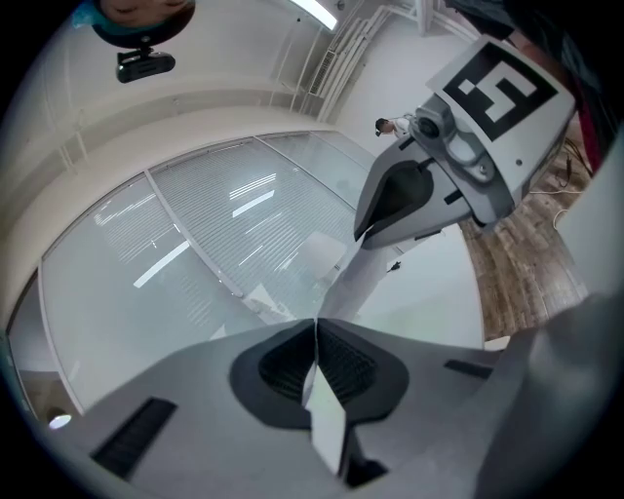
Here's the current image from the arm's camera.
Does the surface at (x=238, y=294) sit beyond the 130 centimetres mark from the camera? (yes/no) no
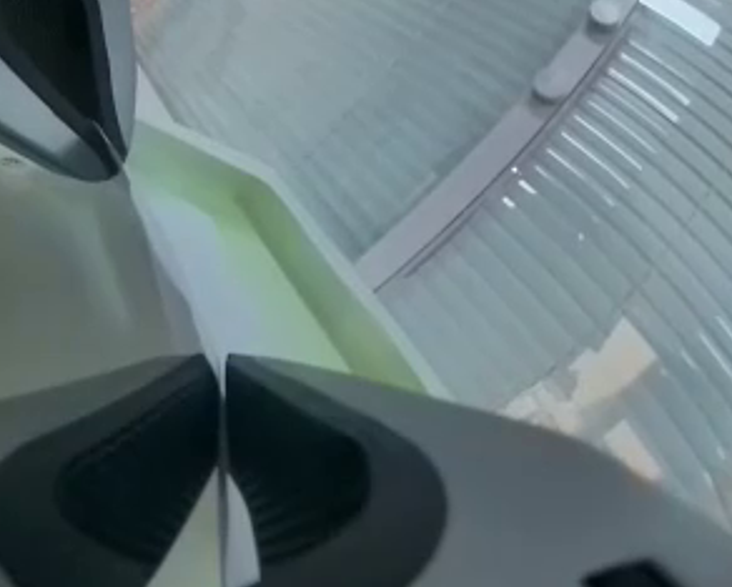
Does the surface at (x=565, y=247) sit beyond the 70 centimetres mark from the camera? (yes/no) no
